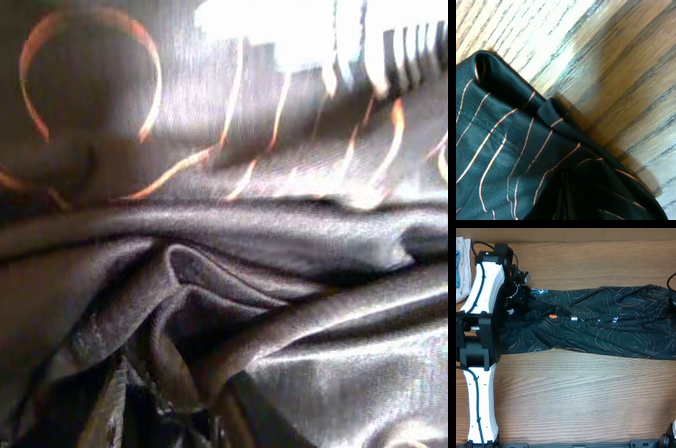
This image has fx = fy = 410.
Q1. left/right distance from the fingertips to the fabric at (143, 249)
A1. Looks like 0.5 centimetres to the left.

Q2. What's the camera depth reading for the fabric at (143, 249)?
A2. Its depth is about 8.7 centimetres.

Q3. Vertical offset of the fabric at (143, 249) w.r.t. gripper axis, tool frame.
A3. Jog 2.9 centimetres up.

